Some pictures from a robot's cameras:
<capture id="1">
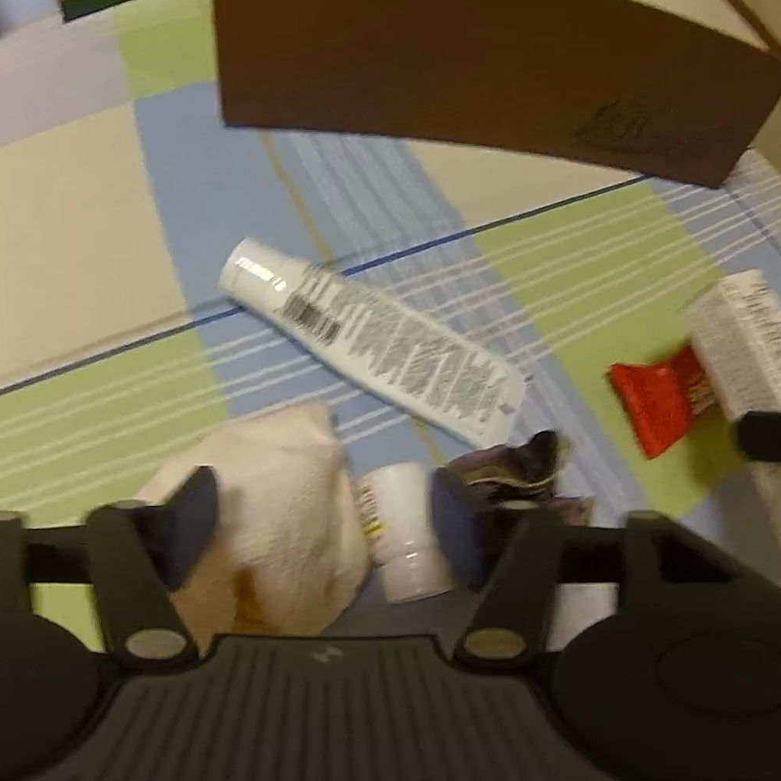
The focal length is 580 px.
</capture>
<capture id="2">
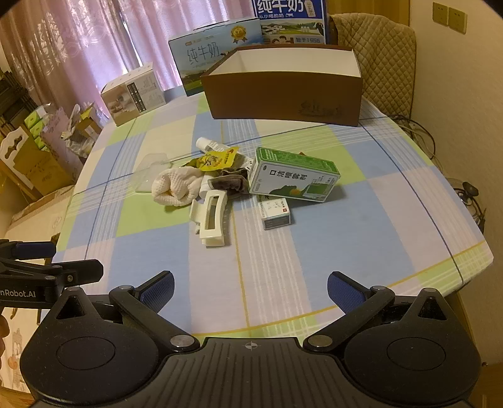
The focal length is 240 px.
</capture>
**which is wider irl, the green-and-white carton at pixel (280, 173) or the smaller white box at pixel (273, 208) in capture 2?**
green-and-white carton

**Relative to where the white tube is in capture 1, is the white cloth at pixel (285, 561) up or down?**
down

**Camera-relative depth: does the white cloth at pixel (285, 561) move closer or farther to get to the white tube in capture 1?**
farther

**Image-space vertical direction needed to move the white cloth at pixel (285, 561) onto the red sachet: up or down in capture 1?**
up

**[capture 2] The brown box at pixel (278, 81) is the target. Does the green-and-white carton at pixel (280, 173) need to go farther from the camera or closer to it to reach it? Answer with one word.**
farther

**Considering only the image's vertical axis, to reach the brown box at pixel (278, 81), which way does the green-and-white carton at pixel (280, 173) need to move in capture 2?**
up

